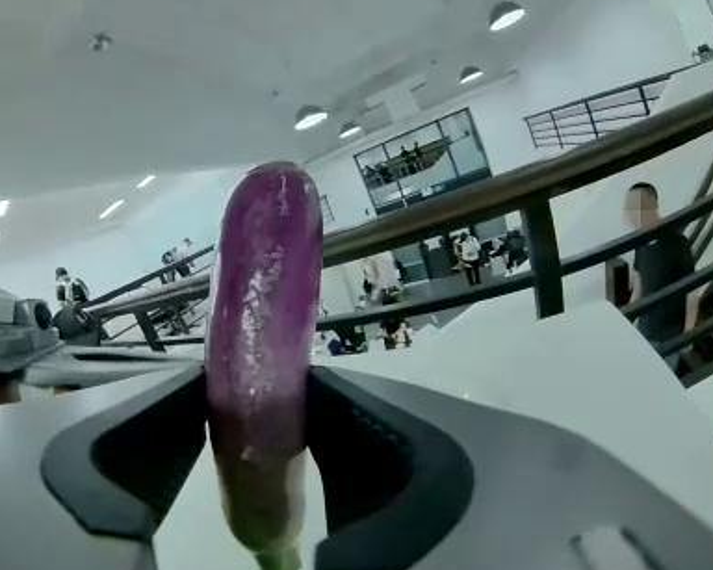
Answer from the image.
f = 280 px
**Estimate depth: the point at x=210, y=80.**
284 cm

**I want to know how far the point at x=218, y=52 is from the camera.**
249 cm

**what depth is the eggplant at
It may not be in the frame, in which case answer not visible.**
10 cm

